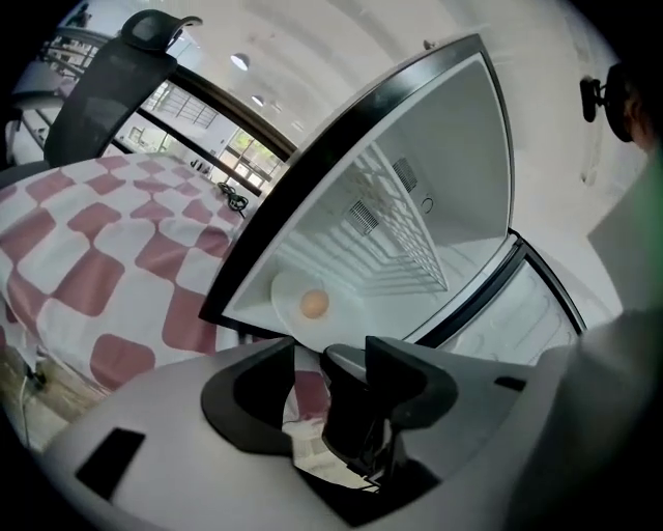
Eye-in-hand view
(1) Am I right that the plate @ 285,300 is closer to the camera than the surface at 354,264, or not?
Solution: yes
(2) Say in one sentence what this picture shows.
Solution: A gripper with black jaws faces an open, white-lined appliance holding an egg-like object on a white plate, next to a pink and white checked cloth.
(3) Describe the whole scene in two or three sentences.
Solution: A wide-angle wrist view shows black gripper jaws in front of an open, white-lined appliance with a dark frame, inside which a round, orange-brown object like an egg sits on a white plate beside a wire rack. To the left is a surface covered by a pink and white checked cloth, with a black mesh office chair behind it. Part of a person is visible at the right edge, and windows and ceiling lights show in the background.
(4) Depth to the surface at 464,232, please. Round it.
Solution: Approximately 0.34 m.
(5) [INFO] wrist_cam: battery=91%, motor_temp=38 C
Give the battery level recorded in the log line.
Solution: 91%
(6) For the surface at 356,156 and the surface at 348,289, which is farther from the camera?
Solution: the surface at 348,289
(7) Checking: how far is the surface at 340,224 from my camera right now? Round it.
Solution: Maybe 0.36 m.
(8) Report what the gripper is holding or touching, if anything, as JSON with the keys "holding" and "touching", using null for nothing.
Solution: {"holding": null, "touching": null}
